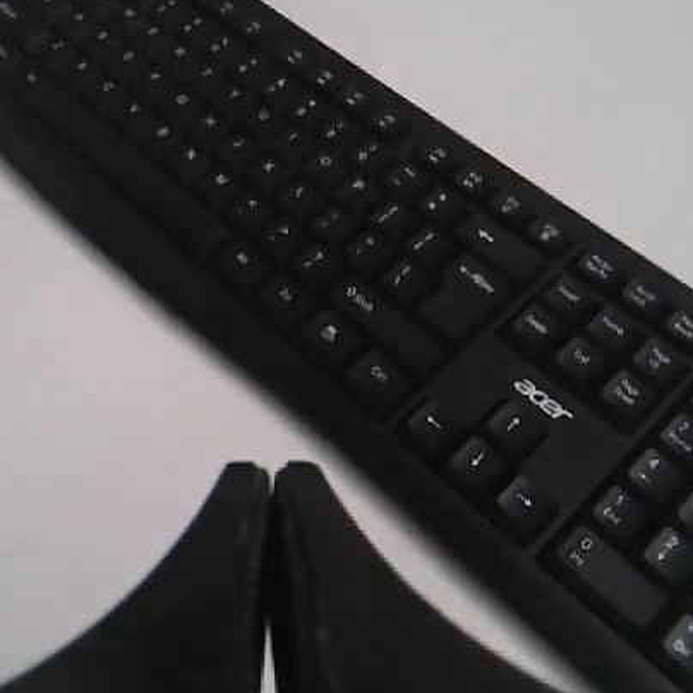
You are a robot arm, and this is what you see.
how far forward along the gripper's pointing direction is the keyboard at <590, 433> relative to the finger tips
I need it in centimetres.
16.0
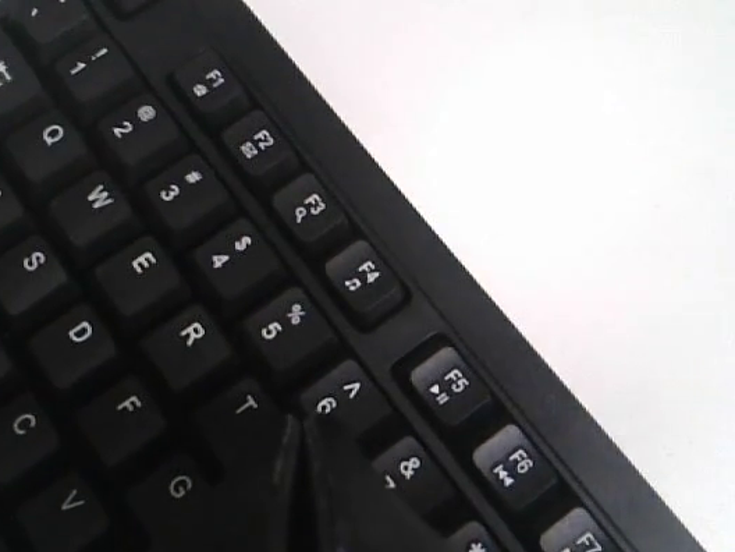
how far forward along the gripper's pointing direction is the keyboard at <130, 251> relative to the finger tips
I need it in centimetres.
4.0
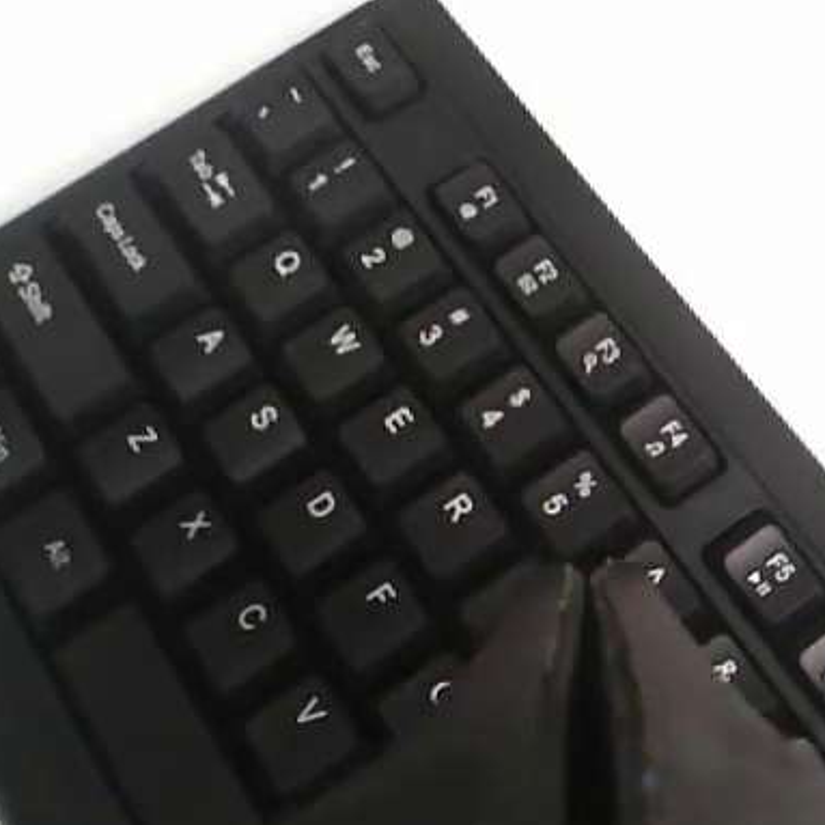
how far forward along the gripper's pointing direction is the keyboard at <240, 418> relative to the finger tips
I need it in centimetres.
7.1
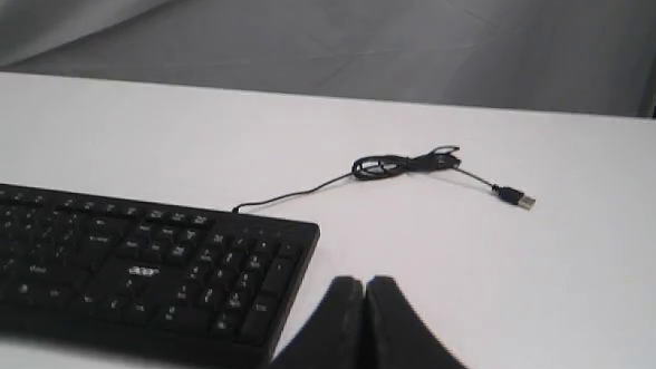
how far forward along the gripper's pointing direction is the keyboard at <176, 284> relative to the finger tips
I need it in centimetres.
25.1
